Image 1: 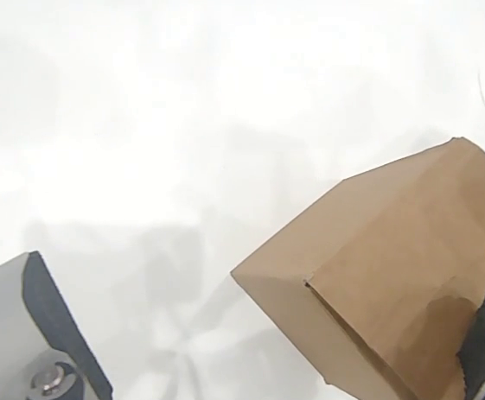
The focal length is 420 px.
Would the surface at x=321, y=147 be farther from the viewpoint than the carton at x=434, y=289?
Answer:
Yes
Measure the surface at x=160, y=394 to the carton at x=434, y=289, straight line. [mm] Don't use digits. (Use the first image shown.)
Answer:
One hundred twenty-five millimetres
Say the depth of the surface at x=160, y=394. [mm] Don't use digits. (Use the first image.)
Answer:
One hundred seventy-five millimetres
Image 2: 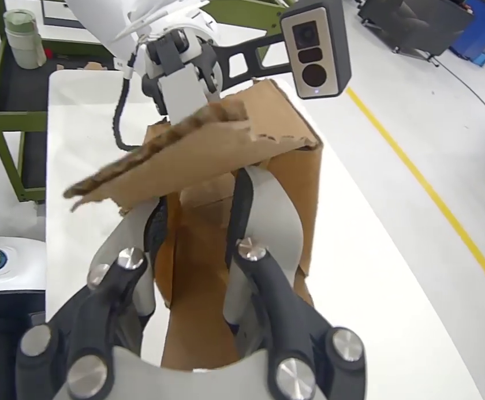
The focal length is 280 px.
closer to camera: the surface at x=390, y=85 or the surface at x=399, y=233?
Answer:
The surface at x=399, y=233
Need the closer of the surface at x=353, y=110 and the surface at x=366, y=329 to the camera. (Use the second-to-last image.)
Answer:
The surface at x=366, y=329
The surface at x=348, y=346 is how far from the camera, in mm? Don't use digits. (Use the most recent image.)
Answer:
Sixty-nine millimetres
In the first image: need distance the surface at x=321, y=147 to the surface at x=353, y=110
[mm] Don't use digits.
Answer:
Twenty-nine millimetres
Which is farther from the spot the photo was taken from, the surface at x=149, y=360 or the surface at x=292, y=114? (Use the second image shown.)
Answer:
The surface at x=149, y=360
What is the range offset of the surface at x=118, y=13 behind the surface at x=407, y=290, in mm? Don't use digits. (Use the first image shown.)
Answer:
Seventy-eight millimetres
